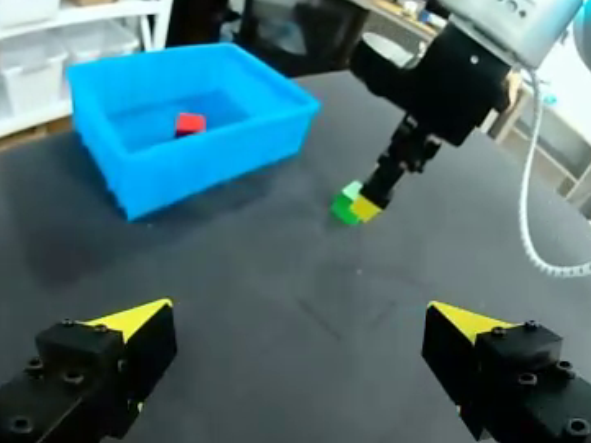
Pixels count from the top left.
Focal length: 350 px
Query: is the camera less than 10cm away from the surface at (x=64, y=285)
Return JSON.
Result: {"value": false}
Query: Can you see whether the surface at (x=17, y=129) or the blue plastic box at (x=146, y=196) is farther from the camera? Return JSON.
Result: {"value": "surface at (x=17, y=129)"}
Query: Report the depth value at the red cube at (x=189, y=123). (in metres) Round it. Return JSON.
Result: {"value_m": 0.33}
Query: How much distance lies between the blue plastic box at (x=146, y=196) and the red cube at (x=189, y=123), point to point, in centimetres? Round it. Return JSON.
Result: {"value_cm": 10}
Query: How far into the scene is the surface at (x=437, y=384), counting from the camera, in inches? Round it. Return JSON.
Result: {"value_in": 10}
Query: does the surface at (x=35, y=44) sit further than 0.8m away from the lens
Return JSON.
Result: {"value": true}
